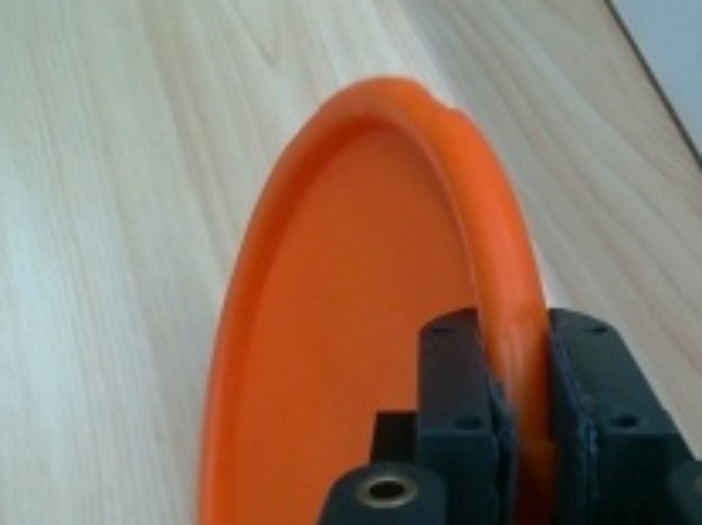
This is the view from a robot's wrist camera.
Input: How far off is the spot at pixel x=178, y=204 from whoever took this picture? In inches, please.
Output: 10.5 inches
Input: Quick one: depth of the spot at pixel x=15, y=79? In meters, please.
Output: 0.294 meters
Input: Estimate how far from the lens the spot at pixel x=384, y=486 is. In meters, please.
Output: 0.070 meters
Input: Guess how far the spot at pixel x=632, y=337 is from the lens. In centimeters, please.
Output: 24.5 centimeters
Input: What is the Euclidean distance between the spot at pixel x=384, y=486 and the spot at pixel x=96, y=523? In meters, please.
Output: 0.167 meters
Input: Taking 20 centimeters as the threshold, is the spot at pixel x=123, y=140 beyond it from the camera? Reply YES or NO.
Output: YES
